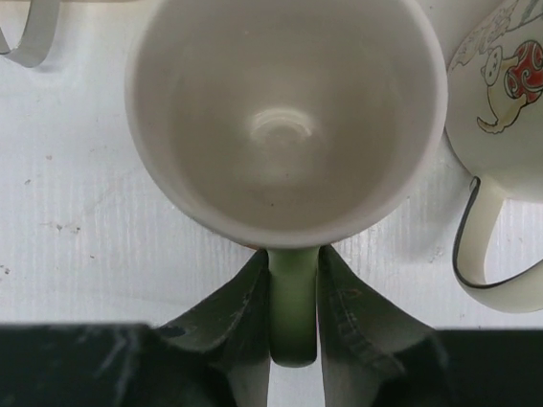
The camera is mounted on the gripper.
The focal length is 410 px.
Question: Guess how far point (183,113) is from the lens. Tell me briefly.
Answer: The camera is 12.4 cm from point (183,113).

Question: If I'm looking through this camera, how far away is point (227,287)? Tell me briefly.
Answer: That's 10.2 cm.

Question: How far into the scene is point (194,140), counting from the camera? Tell me briefly.
Answer: Close to 13.0 cm.

Question: nearer the camera? point (437,392) or point (487,147)
Tell me briefly.
Answer: Point (437,392) is nearer.

Question: depth of point (366,78)
Tell me briefly.
Answer: Roughly 12.3 cm from the viewpoint.

Question: What's the distance from my viewpoint to point (233,389)? Tell me briefly.
Answer: 7.1 cm.

